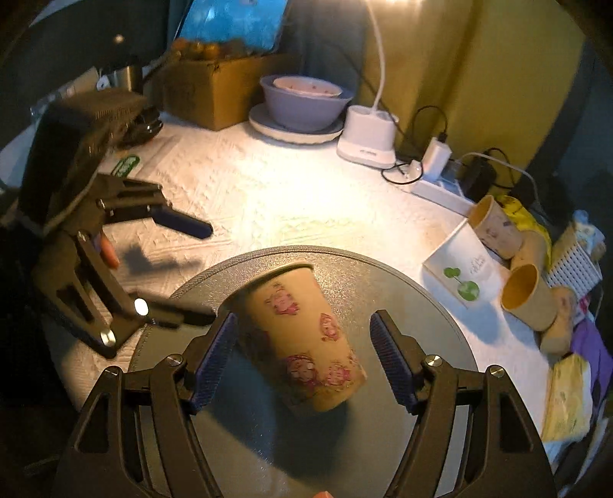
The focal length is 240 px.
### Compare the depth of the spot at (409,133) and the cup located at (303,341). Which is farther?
spot at (409,133)

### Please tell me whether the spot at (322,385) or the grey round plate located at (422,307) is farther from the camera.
grey round plate located at (422,307)

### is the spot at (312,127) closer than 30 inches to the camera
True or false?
true

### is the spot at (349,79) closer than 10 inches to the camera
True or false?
false

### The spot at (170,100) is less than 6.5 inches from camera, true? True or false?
false

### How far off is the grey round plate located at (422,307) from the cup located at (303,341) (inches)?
6.1

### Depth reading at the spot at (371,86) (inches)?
13.1

